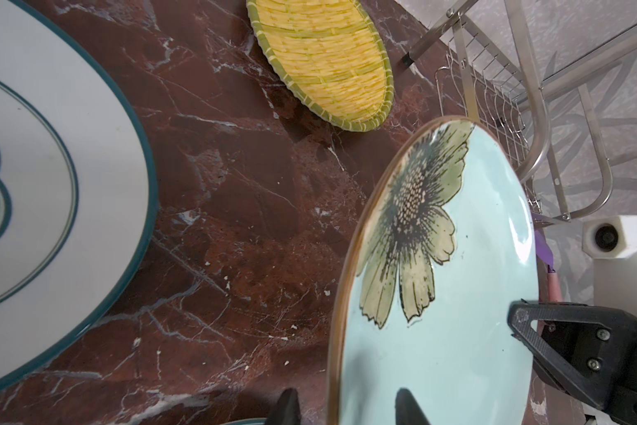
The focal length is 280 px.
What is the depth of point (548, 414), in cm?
48.4
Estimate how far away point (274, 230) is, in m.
0.234
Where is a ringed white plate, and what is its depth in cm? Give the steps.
Pixel: (57, 190)
Edge pixels: (56, 27), (56, 354)
Apparent size = 354 − 27 = 327 px
True size ≈ 16.2 cm
Distance = focal length × true size ÷ apparent size = 280 × 16.2 ÷ 327 = 13.9 cm
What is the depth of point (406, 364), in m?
0.124
